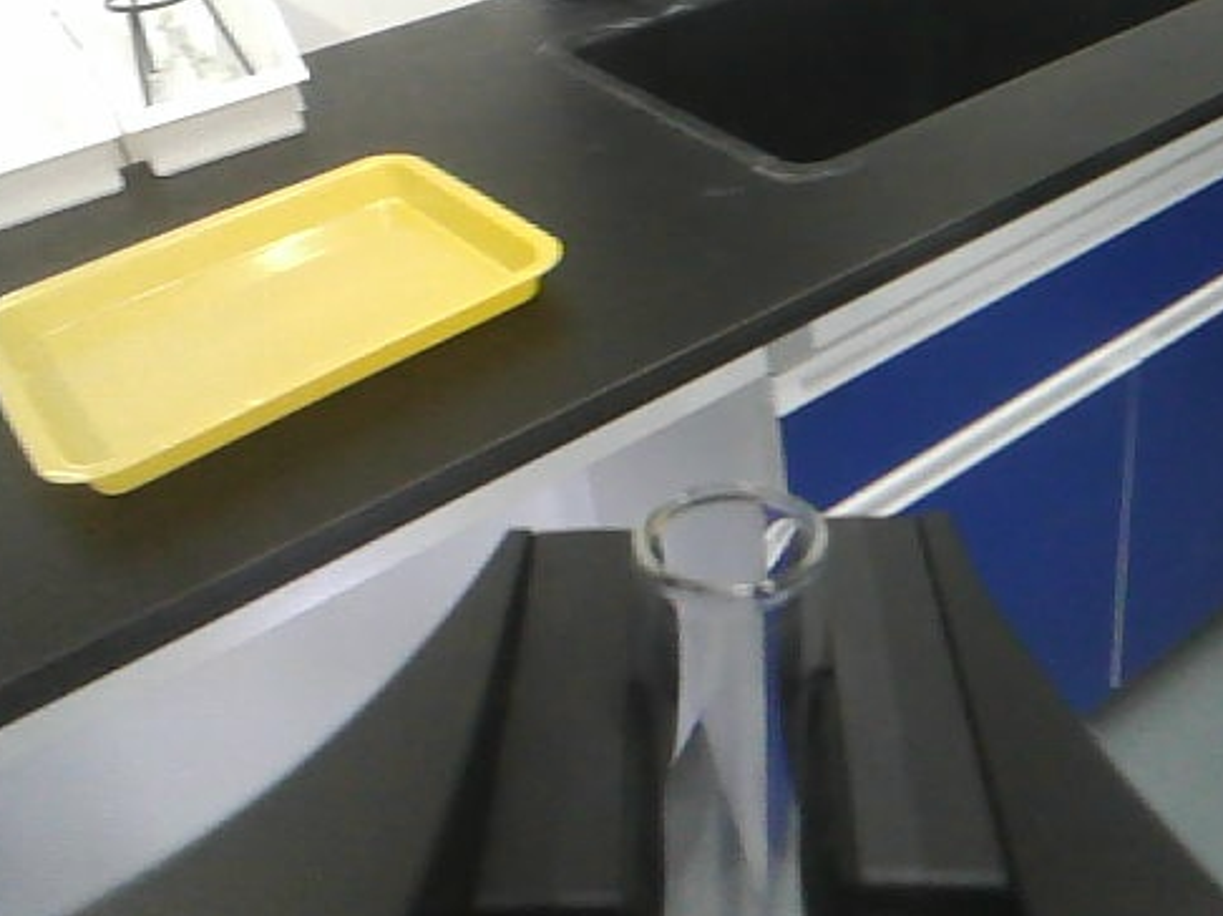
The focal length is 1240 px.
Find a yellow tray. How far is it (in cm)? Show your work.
Pixel: (169, 346)
Edge pixels: (9, 420), (482, 195)
Apparent span = √((482 - 9)² + (420 - 195)²) = 524 px
Actual span ≈ 32.5 cm
Distance from the camera = focal length × actual span / apparent span = 1240 × 32.5 / 524 = 76.9 cm
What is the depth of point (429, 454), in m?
0.690
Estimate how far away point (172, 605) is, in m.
0.614
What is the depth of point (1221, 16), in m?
1.106
